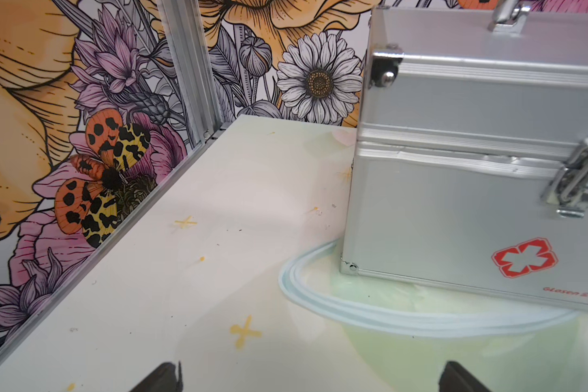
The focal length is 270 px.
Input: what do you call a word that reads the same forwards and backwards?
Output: it's called a palindrome.
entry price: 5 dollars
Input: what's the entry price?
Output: the entry price is 5 dollars.
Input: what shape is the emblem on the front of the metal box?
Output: a cross shape
Input: to get to the closed silver case at (522, 158), which way does the gripper go and how far on each axis
Output: Head 4.4 in to the right, 2.0 in up and 3.3 in forward.
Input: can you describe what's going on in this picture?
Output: a silver metal case with latches and a red and white emblem sits on a pale tabletop that has yellow marks and a ringed design on it. behind it there's a busy floral backdrop with big orange, pink and white flowers. the dark tips of what look like gripper fingers poke in at the bottom edge.
